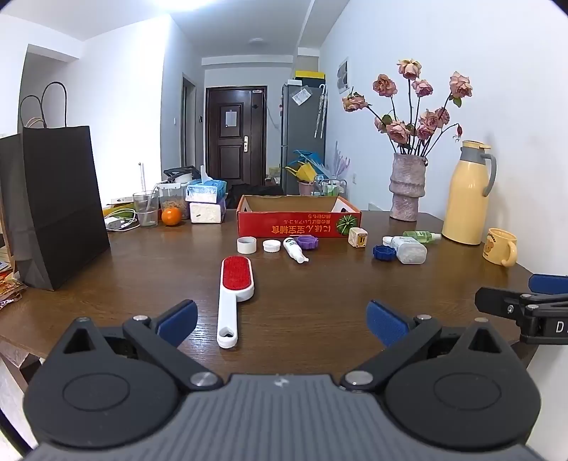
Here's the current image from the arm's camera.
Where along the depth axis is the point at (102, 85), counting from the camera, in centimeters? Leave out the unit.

228.6

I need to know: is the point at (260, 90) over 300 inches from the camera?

No.

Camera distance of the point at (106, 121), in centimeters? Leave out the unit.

245.0

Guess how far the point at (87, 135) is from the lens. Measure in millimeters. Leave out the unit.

485

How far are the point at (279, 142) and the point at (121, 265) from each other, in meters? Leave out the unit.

4.700

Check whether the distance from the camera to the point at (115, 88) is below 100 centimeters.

No.

